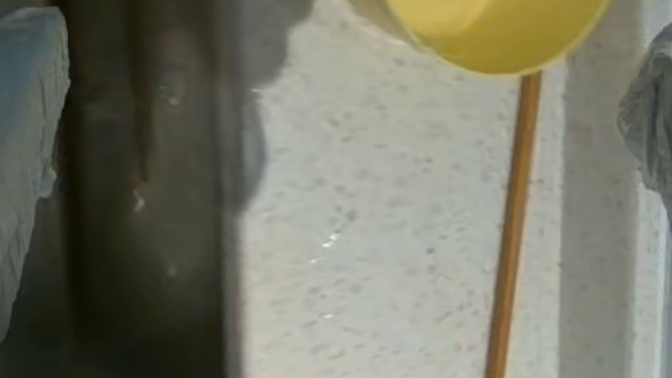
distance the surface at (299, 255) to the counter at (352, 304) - 1.3 in
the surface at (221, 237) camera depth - 12.1 in
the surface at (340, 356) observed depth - 13.3 in
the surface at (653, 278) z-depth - 14.7 in
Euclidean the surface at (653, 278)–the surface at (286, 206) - 6.6 in
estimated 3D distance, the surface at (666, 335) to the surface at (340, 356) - 5.7 in
